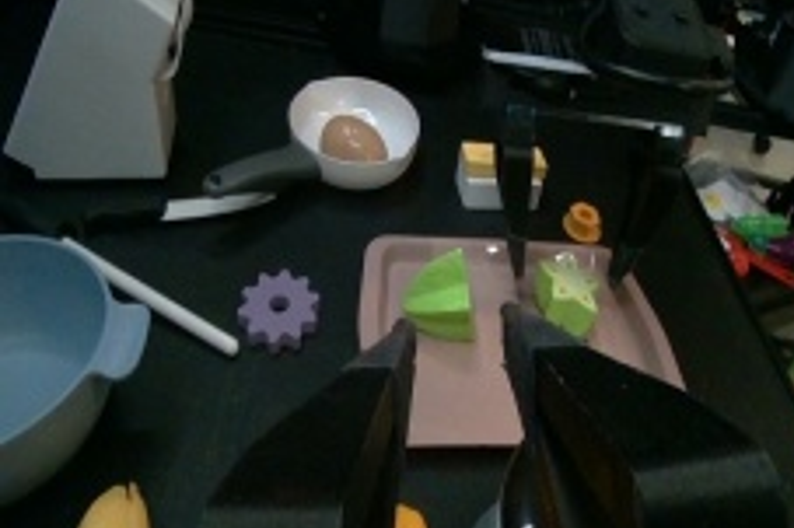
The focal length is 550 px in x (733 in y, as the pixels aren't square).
1. Is the purple gear's pixel x-coordinate less than half the image width?
yes
2. Seen from the reverse side of a transparent slide of this photo, which side of the purple gear is the white knife block at 99,99 on: right or left?
right
3. Say the white knife block at 99,99 is blown leftward. Does it drift toward the middle or the edge of the image?
the edge
